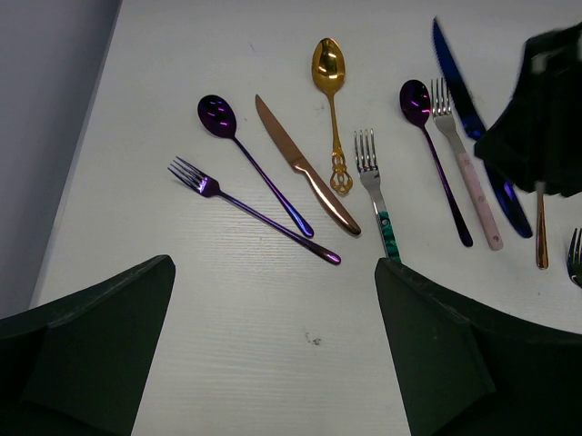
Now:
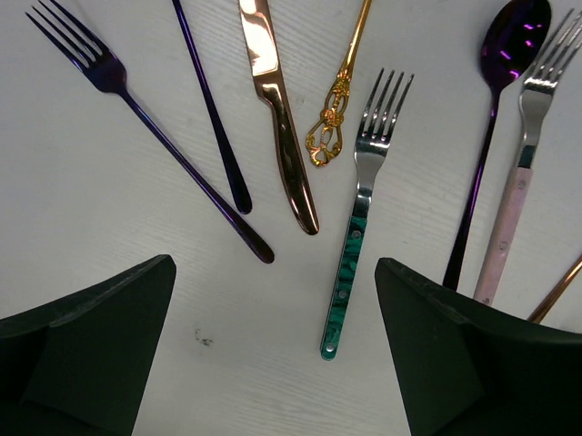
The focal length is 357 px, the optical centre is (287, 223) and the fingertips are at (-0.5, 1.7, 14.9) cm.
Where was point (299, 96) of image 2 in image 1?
[317, 164]
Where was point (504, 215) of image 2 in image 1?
[469, 182]
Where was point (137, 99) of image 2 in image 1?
[228, 194]
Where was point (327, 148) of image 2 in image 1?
[344, 184]
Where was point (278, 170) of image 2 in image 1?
[321, 207]
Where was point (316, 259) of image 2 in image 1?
[367, 250]
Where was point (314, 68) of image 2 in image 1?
[319, 148]
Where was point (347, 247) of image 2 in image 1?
[384, 232]
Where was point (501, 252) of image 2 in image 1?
[482, 202]
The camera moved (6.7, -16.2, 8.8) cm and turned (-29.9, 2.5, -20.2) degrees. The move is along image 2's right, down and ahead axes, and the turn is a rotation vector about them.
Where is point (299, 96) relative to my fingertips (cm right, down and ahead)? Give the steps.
Same point in image 1: (317, 164)
Lens distortion: small
Without the rotation = (317, 164) rotated by (29.9, -2.5, 20.2) degrees = (369, -46)
Parallax in y = -46 - 96 = -142 px
Pixels from centre = -46 - 223 = -269 px
Depth = (focal length * move down - pixels from centre * move ahead) / parallax = (357 * (-16.2) - (-269) * 8.8) / (-142) = (-5783.4 - (-2367.2)) / (-142) = -3416.2 / (-142) = 24.1 cm
Right of the camera = (x - centre x) * depth / focal length = (299 - 287) * 24.1 / 357 = 0.8 cm
Down from the camera = (y - centre y) * depth / focal length = (96 - 223) * 24.1 / 357 = -8.6 cm
Offset = (right, down, depth) - fingertips = (0.8, -8.6, 24.1) - (-0.5, 1.7, 14.9) = (1.3, -10.3, 9.2) cm
Between the fingers? no
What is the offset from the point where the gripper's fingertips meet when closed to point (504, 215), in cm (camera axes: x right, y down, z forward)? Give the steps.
Same point in image 1: (469, 182)
Lens distortion: small
Without the rotation = (469, 182) rotated by (29.9, -2.5, 20.2) degrees = (517, 50)
Parallax in y = 50 - 215 = -165 px
Pixels from centre = 50 - 223 = -173 px
Depth = (focal length * move down - pixels from centre * move ahead) / parallax = (357 * (-16.2) - (-173) * 8.8) / (-165) = (-5783.4 - (-1522.4)) / (-165) = -4261 / (-165) = 25.8 cm
Right of the camera ≈ 15.9 cm
Down from the camera ≈ -0.6 cm
Offset = (right, down, depth) - fingertips = (15.9, -0.6, 25.8) - (-0.5, 1.7, 14.9) = (16.4, -2.3, 10.9) cm
Between the fingers? no
